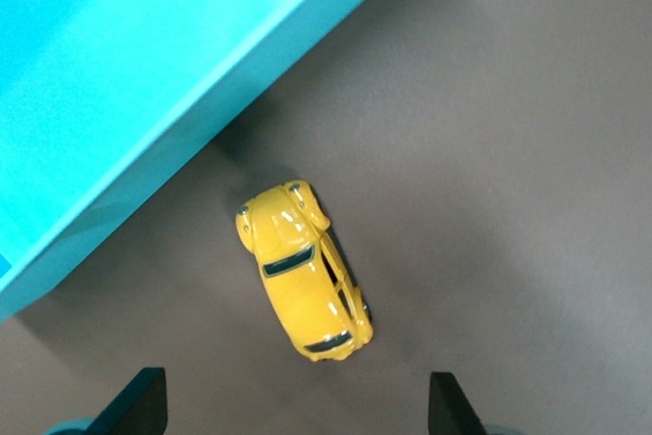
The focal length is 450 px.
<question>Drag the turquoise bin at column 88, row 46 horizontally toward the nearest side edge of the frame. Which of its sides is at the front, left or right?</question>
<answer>left</answer>
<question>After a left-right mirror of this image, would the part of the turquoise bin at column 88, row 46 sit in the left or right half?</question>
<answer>right</answer>
